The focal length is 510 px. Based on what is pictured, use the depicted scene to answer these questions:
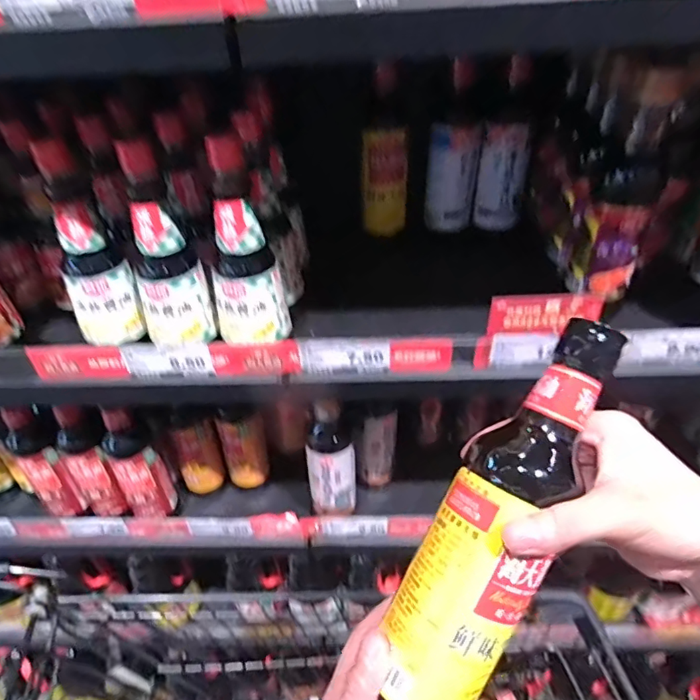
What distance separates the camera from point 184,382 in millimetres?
537

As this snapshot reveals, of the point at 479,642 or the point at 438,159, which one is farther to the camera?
the point at 438,159

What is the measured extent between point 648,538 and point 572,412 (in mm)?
67

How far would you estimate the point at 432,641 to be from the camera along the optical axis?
0.821 feet

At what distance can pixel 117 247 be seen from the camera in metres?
0.565

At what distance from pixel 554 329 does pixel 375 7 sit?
0.302 metres

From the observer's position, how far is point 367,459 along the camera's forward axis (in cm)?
72.9

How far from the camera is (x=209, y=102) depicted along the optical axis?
0.550 m

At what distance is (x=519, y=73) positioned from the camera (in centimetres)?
61.8

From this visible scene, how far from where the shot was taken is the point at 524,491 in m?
0.259

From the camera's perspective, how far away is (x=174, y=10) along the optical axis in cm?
34.8

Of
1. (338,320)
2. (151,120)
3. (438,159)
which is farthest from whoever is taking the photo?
(438,159)

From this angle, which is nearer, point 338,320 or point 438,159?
point 338,320

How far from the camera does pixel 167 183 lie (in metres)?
0.535

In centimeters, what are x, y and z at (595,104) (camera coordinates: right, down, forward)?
(24.6, -24.4, 55.4)

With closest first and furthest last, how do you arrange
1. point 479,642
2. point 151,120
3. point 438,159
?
point 479,642, point 151,120, point 438,159

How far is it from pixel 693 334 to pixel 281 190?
1.470 ft

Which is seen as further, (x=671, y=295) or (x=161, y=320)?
(x=671, y=295)

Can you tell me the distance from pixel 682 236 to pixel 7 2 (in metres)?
0.652

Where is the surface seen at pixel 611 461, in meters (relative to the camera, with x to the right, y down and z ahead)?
(0.135, 0.059, 0.266)

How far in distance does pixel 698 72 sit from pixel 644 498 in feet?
1.461

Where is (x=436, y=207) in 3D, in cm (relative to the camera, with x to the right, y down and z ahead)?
(11.3, -18.4, 70.2)

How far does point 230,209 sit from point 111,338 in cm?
19.3
